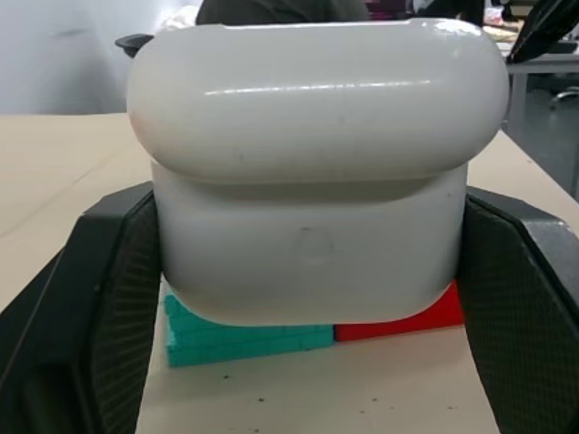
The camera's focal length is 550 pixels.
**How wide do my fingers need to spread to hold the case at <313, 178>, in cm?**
4.9

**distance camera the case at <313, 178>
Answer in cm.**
7.7

